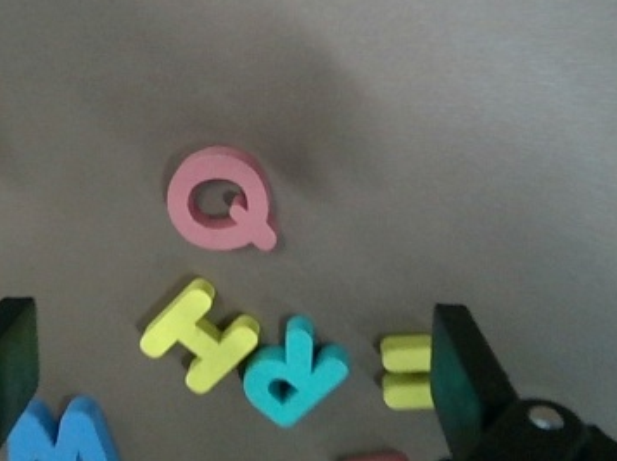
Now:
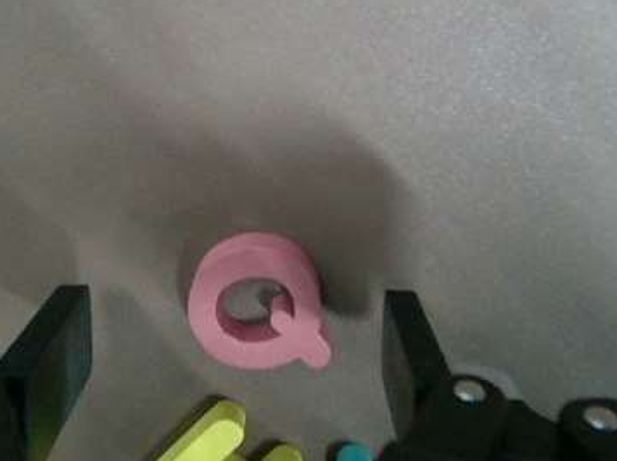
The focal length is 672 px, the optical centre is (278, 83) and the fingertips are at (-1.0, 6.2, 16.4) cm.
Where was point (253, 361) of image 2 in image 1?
[216, 244]
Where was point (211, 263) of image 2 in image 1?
[183, 168]
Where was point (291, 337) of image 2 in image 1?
[245, 226]
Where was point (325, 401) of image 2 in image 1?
[274, 278]
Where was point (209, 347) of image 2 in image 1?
[184, 232]
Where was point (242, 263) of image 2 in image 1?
[207, 168]
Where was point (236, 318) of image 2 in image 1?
[204, 210]
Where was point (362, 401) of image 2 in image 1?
[304, 280]
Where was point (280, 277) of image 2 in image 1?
[237, 179]
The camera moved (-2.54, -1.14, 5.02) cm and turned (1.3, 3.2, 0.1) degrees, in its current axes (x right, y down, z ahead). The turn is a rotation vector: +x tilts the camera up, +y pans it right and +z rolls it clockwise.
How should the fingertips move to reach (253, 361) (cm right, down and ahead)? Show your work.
Match in image 1: (216, 244)
Lens distortion: small
Without the rotation = (216, 244) rotated by (-1.3, -3.2, -0.1) degrees = (178, 262)
Disparity in y = 262 - 361 = -99 px
Pixels from centre = 262 - 83 = 179 px
Depth = (focal length · move down - pixels from centre · move ahead) / disparity = (672 · (-1.14) - 179 · 5.02) / (-99) = (-766.08 - 898.58) / (-99) = -1664.66 / (-99) = 16.8 cm
Right of the camera = (x - centre x) · depth / focal length = (253 - 278) · 16.8 / 672 = -0.6 cm
Down from the camera = (y - centre y) · depth / focal length = (361 - 83) · 16.8 / 672 = 7.0 cm
From the fingertips = (right, down, depth) - fingertips = (-0.6, 7.0, 16.8) - (-1.0, 6.2, 16.4) = (0.4, 0.8, 0.4) cm
Between the fingers? yes
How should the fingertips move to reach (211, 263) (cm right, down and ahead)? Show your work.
Match in image 1: (183, 168)
Lens distortion: small
Without the rotation = (183, 168) rotated by (-1.3, -3.2, -0.1) degrees = (144, 185)
Disparity in y = 185 - 263 = -78 px
Pixels from centre = 185 - 83 = 102 px
Depth = (focal length · move down - pixels from centre · move ahead) / disparity = (672 · (-1.14) - 102 · 5.02) / (-78) = (-766.08 - 512.04) / (-78) = -1278.12 / (-78) = 16.4 cm
Right of the camera = (x - centre x) · depth / focal length = (211 - 278) · 16.4 / 672 = -1.6 cm
Down from the camera = (y - centre y) · depth / focal length = (263 - 83) · 16.4 / 672 = 4.4 cm
From the fingertips = (right, down, depth) - fingertips = (-1.6, 4.4, 16.4) - (-1.0, 6.2, 16.4) = (-0.6, -1.8, 0.0) cm
Between the fingers? no
